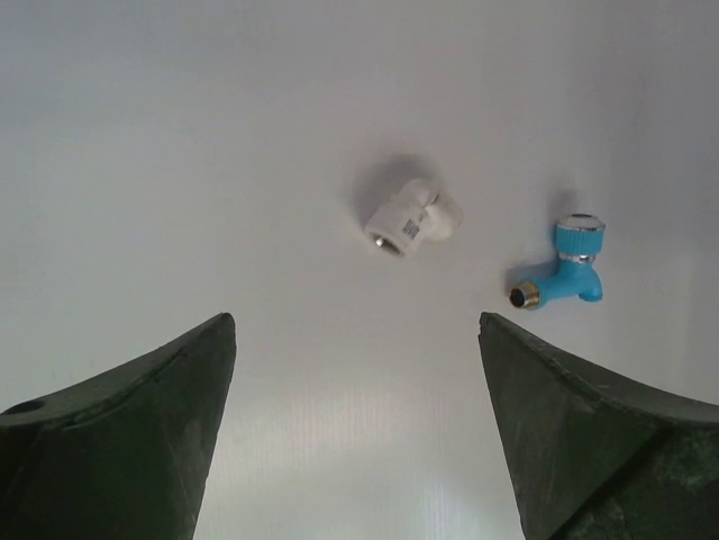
Should I advise someone starting from the white fitting at <418, 214> to search to the left in the image for the blue faucet at <580, 231>? Return JSON.
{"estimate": "no"}
If x-coordinates increased from the right edge toward the left edge, would the blue faucet at <580, 231> have a lower x-coordinate than the white fitting at <418, 214>? Return JSON.
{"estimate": "yes"}
